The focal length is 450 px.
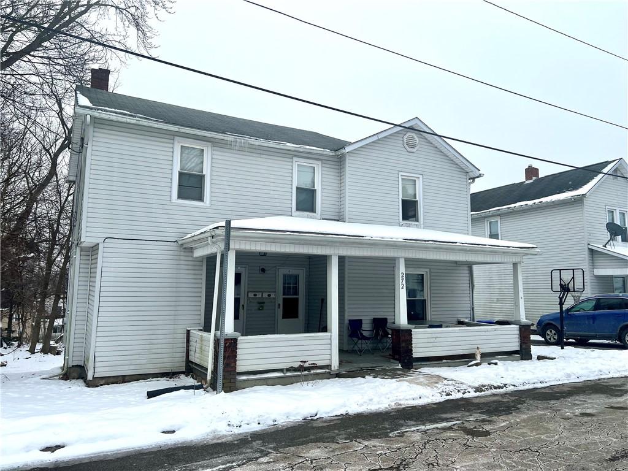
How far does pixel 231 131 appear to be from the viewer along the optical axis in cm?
1198

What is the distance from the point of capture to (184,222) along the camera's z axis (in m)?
10.8

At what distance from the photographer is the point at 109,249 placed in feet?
32.4

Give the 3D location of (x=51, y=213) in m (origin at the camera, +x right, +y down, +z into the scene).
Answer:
(-12.29, -1.05, 21.20)

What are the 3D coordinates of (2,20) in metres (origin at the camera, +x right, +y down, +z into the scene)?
(-7.02, -4.85, 10.20)

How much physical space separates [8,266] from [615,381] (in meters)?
19.1

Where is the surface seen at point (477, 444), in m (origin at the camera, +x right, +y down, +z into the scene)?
(2.03, 2.59, 5.62)

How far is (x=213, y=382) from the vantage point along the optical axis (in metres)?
8.28

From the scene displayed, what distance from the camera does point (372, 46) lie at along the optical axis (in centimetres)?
983

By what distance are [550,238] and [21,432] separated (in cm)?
2099

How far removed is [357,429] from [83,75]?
13826 mm

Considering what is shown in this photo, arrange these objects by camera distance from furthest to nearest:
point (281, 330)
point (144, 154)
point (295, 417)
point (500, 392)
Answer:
point (281, 330), point (144, 154), point (500, 392), point (295, 417)

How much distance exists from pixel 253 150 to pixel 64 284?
61.6 feet

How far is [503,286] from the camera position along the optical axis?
2234 cm

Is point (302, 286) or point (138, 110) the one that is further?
point (302, 286)

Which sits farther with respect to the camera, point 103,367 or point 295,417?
point 103,367

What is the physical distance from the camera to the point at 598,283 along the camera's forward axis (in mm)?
19203

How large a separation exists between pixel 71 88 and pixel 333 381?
15262 millimetres

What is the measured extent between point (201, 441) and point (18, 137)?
53.6 feet

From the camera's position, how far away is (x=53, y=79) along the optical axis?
12570mm

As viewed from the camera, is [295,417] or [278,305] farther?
[278,305]

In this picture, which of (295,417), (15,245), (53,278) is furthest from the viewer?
(53,278)

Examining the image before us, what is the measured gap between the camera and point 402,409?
744 cm
